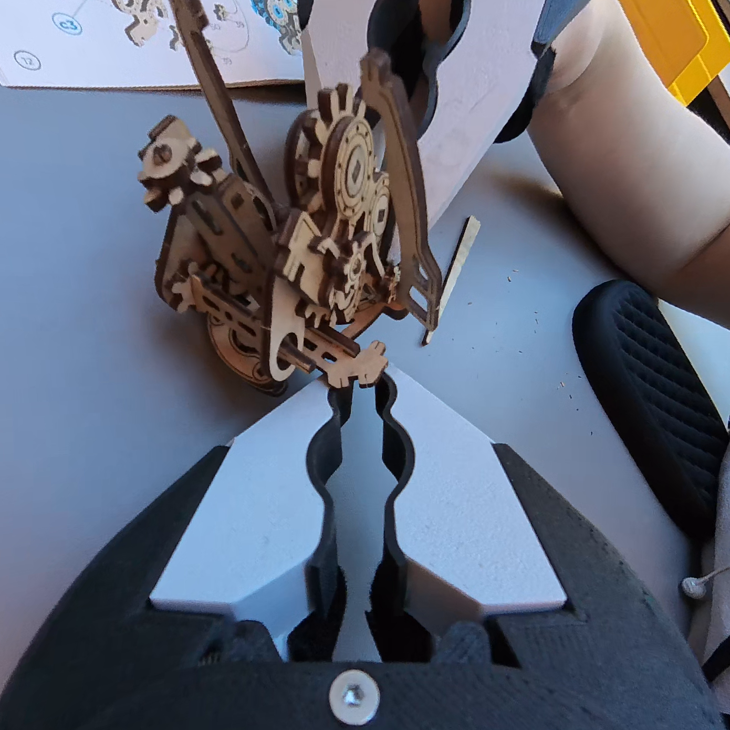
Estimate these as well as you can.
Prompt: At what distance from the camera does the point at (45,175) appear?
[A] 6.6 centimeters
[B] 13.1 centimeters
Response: B

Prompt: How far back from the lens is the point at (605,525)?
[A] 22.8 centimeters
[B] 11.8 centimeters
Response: A

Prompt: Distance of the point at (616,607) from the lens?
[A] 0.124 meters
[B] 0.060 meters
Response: B

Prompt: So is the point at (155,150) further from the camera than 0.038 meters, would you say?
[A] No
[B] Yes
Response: B

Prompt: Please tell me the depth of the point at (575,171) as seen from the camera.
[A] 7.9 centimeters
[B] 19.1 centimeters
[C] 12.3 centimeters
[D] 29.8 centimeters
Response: D

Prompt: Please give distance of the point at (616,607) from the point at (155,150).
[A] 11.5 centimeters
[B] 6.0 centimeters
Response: A

